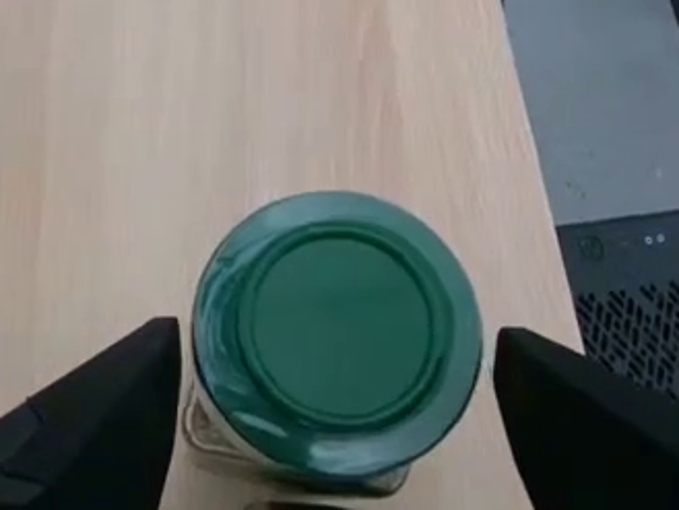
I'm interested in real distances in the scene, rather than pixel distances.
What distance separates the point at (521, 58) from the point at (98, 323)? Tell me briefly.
Best guess: 143.1 cm.
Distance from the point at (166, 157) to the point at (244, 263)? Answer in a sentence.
The distance is about 13.0 cm.
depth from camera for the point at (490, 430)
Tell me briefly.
Roughly 21.3 cm.
